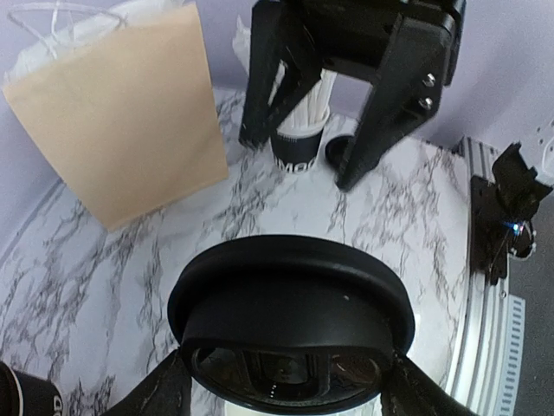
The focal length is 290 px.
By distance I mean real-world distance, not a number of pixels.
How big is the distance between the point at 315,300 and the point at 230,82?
593 mm

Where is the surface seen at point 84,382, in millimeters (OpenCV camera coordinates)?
(-249, 212, 267)

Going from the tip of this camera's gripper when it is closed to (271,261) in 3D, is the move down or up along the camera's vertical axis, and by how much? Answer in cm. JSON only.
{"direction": "up", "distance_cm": 4.1}

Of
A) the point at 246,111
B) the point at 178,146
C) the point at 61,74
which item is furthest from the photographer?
the point at 178,146

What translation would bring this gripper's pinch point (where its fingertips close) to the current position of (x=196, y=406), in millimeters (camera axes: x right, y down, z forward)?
(-96, 160, 175)

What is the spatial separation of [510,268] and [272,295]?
461 mm

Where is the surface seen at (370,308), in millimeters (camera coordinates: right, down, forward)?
(24, 26, 75)

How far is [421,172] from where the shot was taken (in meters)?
0.444

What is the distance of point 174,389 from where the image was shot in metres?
0.078

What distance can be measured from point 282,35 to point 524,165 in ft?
1.162

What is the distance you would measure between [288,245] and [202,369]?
0.054 metres

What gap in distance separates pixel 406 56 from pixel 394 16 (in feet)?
0.072

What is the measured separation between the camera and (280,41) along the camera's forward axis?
133mm

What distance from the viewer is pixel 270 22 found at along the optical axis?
12.6 cm

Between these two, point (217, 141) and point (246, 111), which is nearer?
point (246, 111)

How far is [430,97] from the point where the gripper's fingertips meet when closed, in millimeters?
135

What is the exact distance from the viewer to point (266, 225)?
1.279 ft

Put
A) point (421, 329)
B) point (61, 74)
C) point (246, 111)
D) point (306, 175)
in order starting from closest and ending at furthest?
point (246, 111) → point (61, 74) → point (421, 329) → point (306, 175)

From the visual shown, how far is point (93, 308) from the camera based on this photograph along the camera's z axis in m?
0.320

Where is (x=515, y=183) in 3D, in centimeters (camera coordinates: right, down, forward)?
(30.8, -4.1, 30.1)

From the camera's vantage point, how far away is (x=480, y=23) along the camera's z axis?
1.150ft

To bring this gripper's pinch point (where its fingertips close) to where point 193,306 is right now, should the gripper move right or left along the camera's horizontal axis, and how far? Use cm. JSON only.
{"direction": "left", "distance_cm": 2.8}

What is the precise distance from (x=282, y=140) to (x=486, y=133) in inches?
18.19

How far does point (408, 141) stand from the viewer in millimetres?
484

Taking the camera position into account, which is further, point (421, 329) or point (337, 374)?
point (421, 329)

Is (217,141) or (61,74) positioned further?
(217,141)

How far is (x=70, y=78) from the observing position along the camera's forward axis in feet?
0.689
